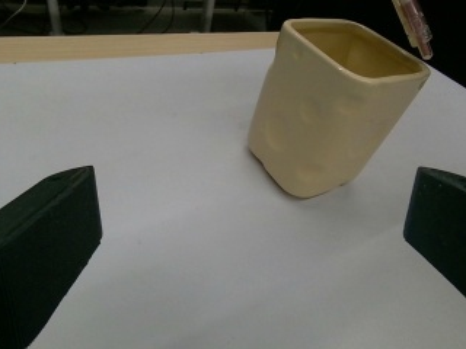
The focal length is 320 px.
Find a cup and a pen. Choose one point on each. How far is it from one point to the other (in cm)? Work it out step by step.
Cup: pixel (331, 109), depth: about 19.3 cm
Pen: pixel (412, 29), depth: about 17.5 cm
Offset in the image plane: about 5.8 cm
Depth offset = 19.3 - 17.5 = 1.8 cm
Straight-line distance = sqrt(offset in the image plane^2 + depth offset^2) = sqrt(5.8^2 + 1.8^2) = 6.1 cm
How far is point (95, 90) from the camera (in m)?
0.298
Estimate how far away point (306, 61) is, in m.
0.195
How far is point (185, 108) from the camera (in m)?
0.307
